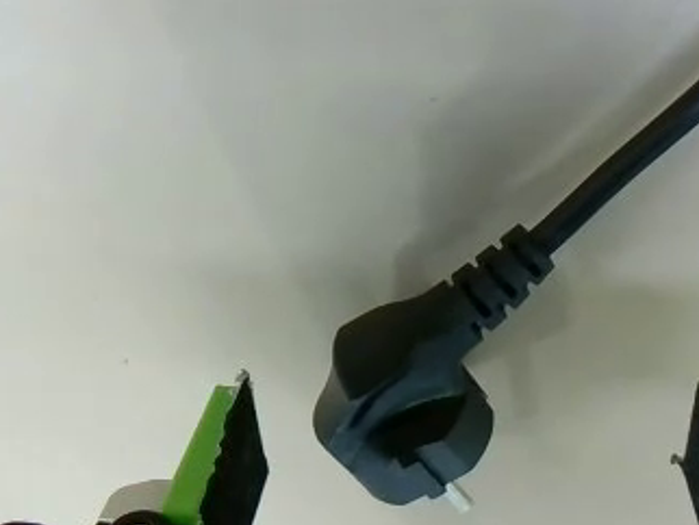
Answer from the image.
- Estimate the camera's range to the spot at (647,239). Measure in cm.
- 16.8 centimeters
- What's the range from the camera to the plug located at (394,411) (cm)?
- 16.9 centimeters
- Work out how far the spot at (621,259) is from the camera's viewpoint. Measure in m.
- 0.172 meters
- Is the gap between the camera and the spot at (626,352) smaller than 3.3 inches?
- No
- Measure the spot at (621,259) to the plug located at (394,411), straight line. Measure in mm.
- 62 millimeters
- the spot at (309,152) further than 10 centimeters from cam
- Yes
